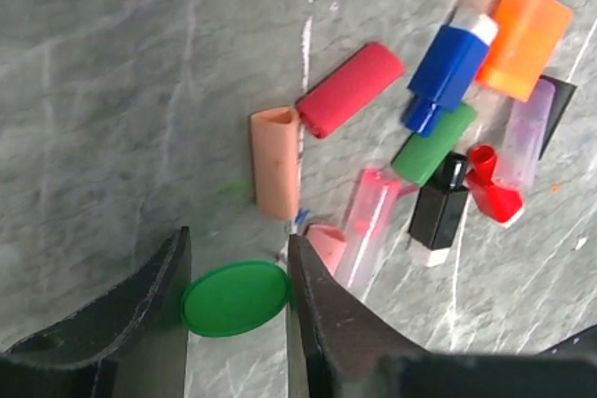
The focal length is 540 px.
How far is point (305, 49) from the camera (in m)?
0.15
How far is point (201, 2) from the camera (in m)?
0.13
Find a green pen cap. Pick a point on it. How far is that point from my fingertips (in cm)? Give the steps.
Where the fingertips would meet: pixel (243, 245), depth ≈ 14.9 cm
Green pen cap: pixel (236, 298), depth ≈ 13.0 cm
Forward = object depth - fingertip depth = 13.0 - 14.9 = -1.9 cm
Right of the fingertips ≈ -0.1 cm
Down from the fingertips ≈ 1.0 cm
Straight-line distance = √(forward² + right² + down²) = √((-1.9)² + (-0.1)² + 1.0²) = 2.1 cm
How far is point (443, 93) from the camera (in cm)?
16.3
